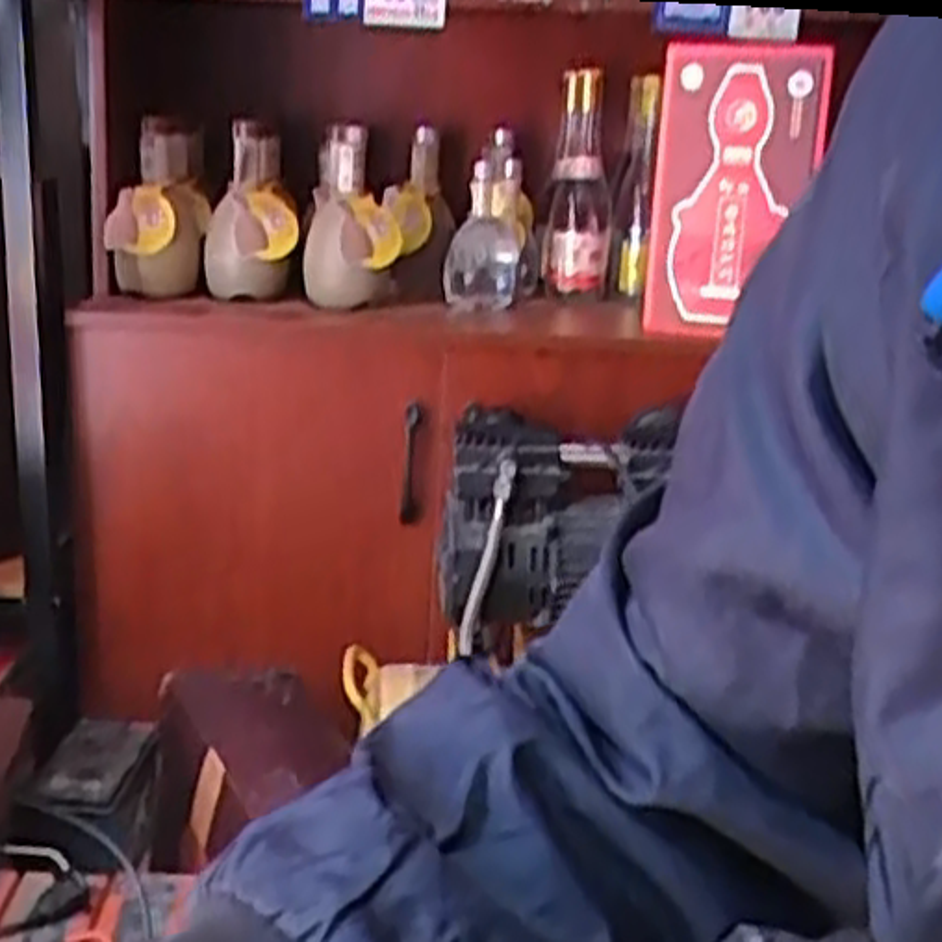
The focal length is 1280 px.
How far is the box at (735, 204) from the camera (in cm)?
128.2
